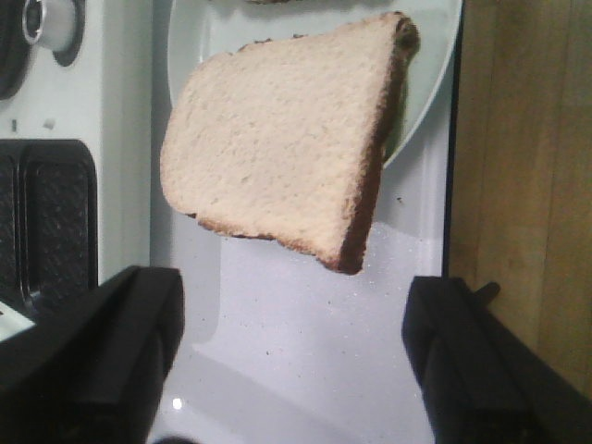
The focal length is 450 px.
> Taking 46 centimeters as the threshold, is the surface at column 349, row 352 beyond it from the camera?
No
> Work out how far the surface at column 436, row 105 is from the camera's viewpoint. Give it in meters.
0.202 meters
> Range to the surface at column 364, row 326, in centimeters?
23.2 centimeters
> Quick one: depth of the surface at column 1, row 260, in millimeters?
397 millimeters
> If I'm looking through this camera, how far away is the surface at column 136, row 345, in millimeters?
80 millimeters
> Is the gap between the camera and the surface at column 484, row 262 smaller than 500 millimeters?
No
